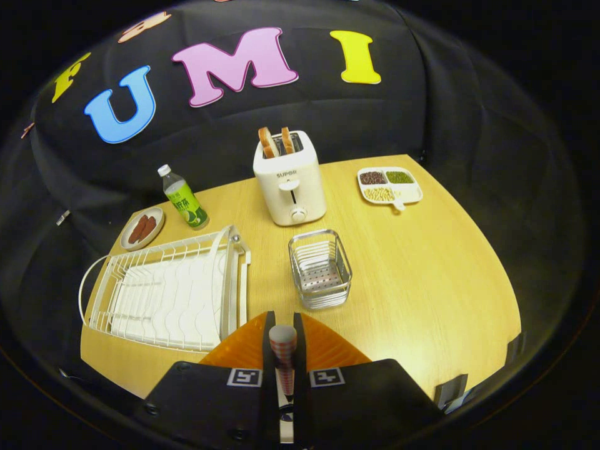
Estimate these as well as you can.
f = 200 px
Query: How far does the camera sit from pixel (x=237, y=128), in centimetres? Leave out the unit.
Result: 59.0
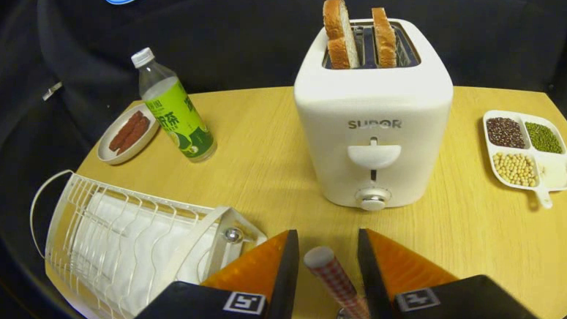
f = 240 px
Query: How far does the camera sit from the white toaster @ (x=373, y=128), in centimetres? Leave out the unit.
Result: 15.1
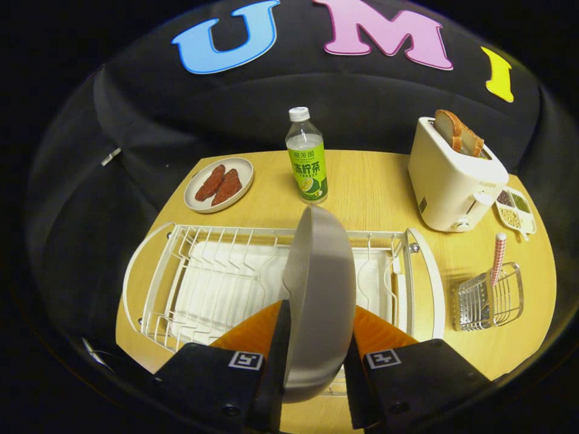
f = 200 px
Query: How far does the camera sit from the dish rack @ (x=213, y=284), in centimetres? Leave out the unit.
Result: 32.1
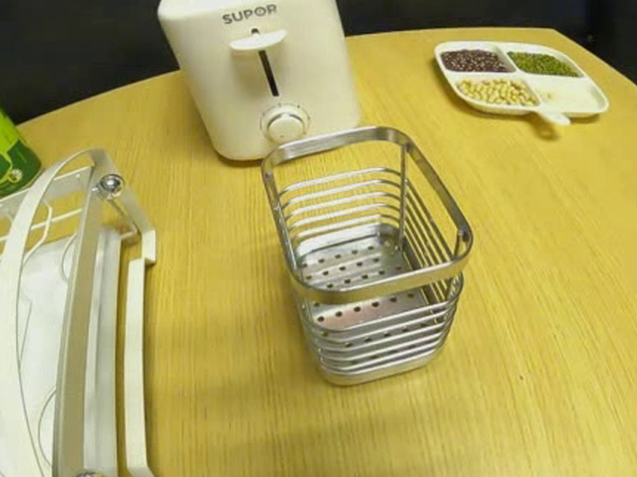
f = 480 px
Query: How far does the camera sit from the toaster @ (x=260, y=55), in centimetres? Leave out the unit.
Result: 30.7
